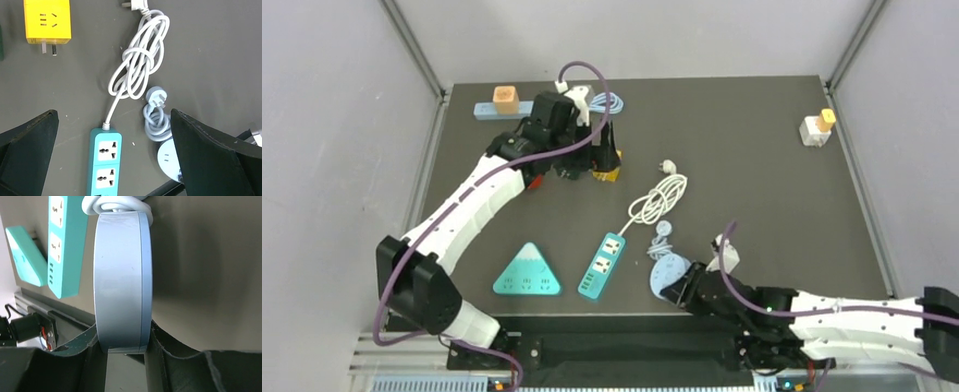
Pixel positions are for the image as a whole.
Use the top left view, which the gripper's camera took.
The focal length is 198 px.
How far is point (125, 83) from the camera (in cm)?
34.7
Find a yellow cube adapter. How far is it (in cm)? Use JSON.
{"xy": [47, 17], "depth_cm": 26.2}
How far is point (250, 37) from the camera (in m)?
0.476
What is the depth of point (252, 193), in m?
0.061
